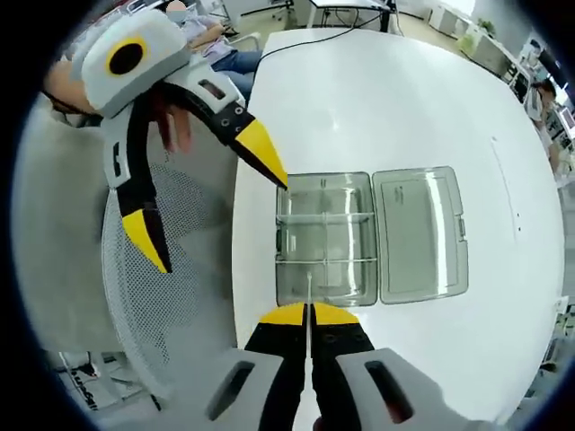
Distance of the point at column 155, row 276 from the lens?
=> 19.0 cm
distance camera the point at column 387, row 164
=> 27.2 cm
what depth is the point at column 295, row 128 at
=> 30.3 cm
In this picture, how far from the camera is the point at column 228, row 89?
=> 10.1 cm
How far does the point at column 441, row 182 sit from the point at column 228, row 89?
=> 25.2 cm
Tell me the distance from the camera to the point at column 402, row 200.
=> 21.4 cm
